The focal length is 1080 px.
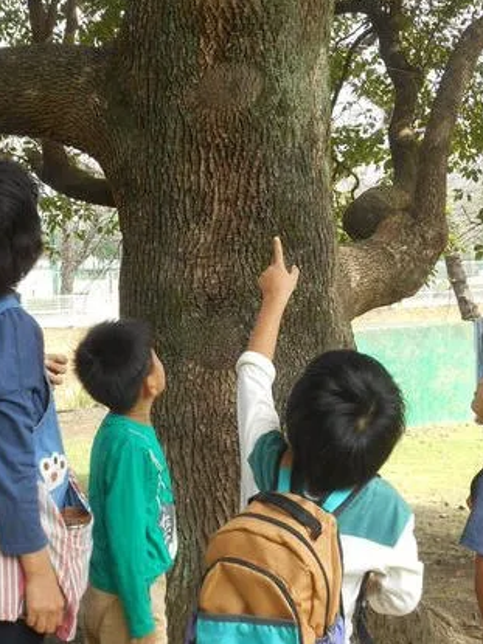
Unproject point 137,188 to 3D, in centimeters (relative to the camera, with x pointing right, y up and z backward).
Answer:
(-36, 46, -372)

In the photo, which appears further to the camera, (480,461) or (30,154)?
(480,461)

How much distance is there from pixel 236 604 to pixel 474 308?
15.9 m

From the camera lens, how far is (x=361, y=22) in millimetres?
8312

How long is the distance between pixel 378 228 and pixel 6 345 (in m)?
3.00

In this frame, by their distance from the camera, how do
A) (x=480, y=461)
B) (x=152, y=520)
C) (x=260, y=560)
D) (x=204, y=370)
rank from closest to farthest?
(x=260, y=560) < (x=152, y=520) < (x=204, y=370) < (x=480, y=461)

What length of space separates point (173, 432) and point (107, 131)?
1.10m

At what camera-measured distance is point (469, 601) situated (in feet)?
17.9

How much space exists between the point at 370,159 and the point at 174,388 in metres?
5.43

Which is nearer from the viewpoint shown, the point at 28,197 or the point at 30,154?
the point at 28,197

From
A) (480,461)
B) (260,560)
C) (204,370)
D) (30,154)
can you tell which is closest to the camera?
(260,560)

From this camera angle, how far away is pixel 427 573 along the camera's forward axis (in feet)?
20.5

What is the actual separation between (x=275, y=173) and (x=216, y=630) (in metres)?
1.85

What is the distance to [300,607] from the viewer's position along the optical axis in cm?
203

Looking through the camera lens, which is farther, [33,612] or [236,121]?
[236,121]

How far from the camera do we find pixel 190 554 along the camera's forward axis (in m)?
3.57

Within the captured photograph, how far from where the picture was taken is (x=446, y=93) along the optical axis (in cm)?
538

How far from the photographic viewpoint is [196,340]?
11.6 feet

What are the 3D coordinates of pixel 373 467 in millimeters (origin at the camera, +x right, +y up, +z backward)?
(267, -296, -2207)

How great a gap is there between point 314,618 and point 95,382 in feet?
3.26

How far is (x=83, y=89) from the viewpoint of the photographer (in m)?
3.91

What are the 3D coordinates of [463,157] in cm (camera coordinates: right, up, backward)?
(177, 131, -864)

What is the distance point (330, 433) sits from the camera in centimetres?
215
